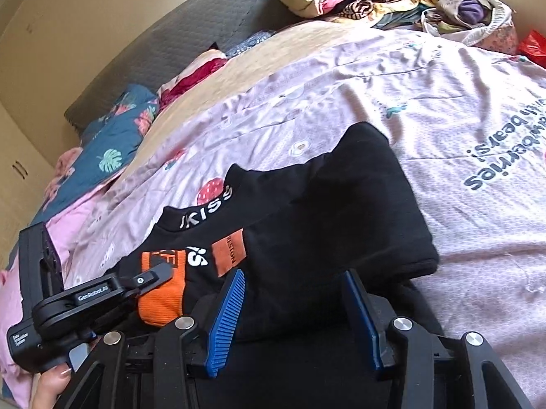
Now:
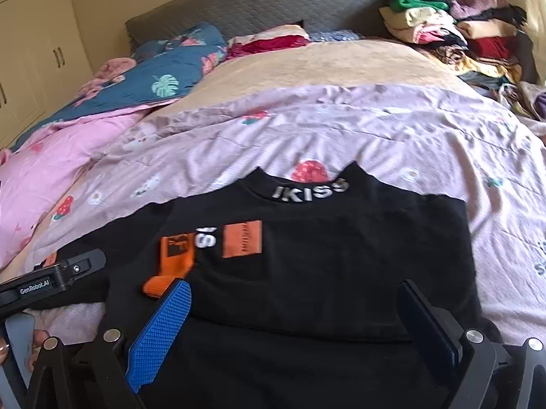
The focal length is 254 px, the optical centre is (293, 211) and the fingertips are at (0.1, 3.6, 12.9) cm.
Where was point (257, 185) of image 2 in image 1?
[168, 223]
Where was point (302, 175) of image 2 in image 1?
[206, 196]
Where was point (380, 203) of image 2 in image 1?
[263, 193]
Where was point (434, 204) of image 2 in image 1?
[312, 168]
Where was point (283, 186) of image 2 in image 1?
[185, 214]
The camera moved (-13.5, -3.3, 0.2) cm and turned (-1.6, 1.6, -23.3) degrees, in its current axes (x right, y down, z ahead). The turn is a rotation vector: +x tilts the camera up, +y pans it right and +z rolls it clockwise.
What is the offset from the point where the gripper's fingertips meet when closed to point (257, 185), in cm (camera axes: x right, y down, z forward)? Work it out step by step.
Match in image 1: (168, 223)
Lens distortion: too large to triangulate
Depth by eye ≈ 32.9 cm
Right of the camera = (x − centre x) × depth / focal length = (257 − 293) × 32.9 / 254 = -4.7 cm
Down from the camera = (y − centre y) × depth / focal length = (185 − 211) × 32.9 / 254 = -3.4 cm
From the fingertips = (right, down, depth) − fingertips = (-4.7, -3.4, 32.9) − (0.1, 3.6, 12.9) = (-4.8, -7.0, 20.0) cm
Between the fingers? no
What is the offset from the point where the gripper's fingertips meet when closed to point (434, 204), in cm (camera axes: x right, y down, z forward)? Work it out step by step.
Match in image 1: (312, 168)
Lens distortion: too large to triangulate
Depth by eye ≈ 26.2 cm
Right of the camera ≈ 16.4 cm
Down from the camera ≈ -0.9 cm
From the fingertips = (right, down, depth) − fingertips = (16.4, -0.9, 26.2) − (0.1, 3.6, 12.9) = (16.3, -4.5, 13.3) cm
Between the fingers? no
